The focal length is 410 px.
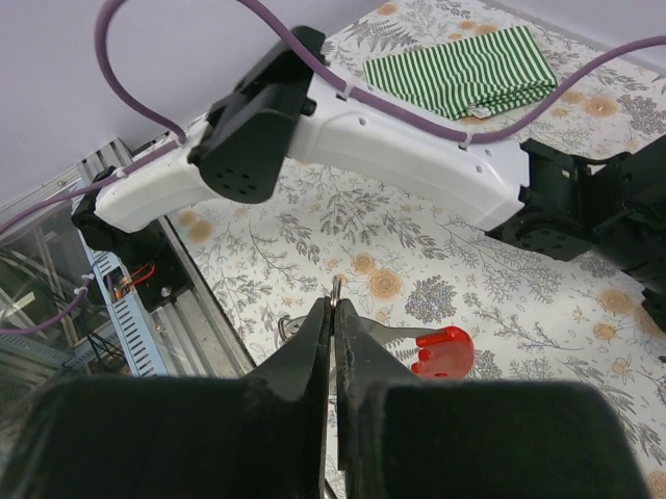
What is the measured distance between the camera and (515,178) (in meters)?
0.302

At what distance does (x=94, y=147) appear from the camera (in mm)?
754

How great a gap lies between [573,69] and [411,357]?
529 millimetres

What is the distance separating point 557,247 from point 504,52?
465 millimetres

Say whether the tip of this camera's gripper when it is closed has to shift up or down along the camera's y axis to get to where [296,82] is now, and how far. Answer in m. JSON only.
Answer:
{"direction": "up", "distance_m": 0.137}

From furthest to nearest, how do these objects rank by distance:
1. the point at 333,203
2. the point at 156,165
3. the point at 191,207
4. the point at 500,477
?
the point at 191,207 > the point at 333,203 > the point at 156,165 > the point at 500,477

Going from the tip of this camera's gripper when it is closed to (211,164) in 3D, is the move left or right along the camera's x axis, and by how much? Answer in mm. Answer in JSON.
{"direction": "left", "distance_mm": 95}

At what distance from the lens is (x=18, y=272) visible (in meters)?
0.668

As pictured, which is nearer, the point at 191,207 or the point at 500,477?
the point at 500,477

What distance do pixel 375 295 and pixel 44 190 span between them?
643 millimetres

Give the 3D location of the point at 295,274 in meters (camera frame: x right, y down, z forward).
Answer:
(-0.054, 0.027, 0.534)

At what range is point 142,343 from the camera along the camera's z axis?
20.62 inches

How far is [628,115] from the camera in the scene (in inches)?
22.12

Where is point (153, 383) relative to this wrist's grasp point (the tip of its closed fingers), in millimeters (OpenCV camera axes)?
(-15, -8, -115)

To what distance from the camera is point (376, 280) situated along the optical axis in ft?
1.661

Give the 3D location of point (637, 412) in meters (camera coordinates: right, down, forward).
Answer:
(0.284, 0.149, 0.380)

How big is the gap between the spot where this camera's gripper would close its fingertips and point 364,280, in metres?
0.363

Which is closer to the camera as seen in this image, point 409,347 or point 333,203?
point 409,347

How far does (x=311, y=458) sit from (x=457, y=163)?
0.265 metres

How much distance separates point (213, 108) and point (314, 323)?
302 mm

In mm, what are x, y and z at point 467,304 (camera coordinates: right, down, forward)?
(150, 57, 467)

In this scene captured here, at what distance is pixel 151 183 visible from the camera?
15.50 inches

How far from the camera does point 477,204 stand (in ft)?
1.038

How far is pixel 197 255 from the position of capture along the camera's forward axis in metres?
0.584

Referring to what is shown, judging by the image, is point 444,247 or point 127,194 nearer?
point 127,194

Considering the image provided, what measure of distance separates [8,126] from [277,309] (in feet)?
1.824

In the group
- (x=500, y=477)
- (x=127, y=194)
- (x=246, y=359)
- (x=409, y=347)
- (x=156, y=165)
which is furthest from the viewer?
(x=246, y=359)
